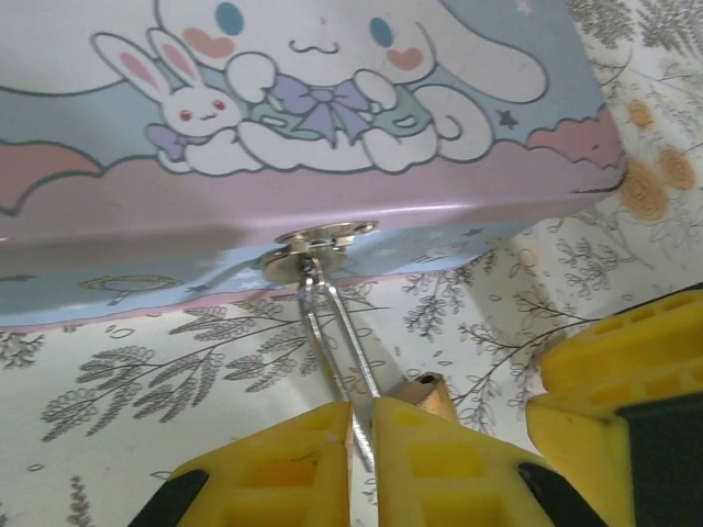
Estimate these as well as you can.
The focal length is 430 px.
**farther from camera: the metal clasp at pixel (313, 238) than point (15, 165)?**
yes

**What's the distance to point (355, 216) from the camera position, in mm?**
85 mm

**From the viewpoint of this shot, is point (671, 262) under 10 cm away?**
no

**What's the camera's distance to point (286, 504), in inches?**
2.3 in

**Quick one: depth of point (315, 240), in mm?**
94 mm

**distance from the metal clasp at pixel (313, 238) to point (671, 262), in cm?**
21.9 cm

